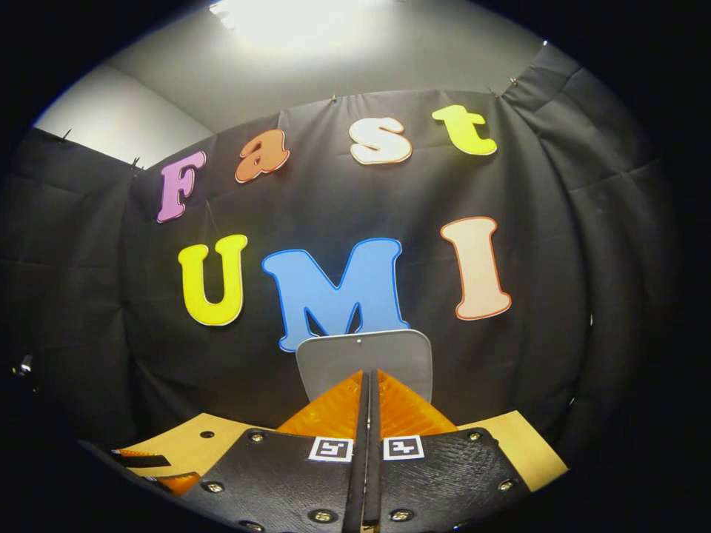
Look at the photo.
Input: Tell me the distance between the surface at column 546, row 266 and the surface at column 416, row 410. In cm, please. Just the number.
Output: 68
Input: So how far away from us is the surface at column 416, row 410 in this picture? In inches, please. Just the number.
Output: 4
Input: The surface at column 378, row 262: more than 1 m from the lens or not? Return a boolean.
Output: False
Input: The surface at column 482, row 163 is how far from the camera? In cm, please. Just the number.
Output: 60
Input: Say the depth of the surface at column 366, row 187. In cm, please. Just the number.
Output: 60
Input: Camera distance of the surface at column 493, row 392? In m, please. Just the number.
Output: 0.50
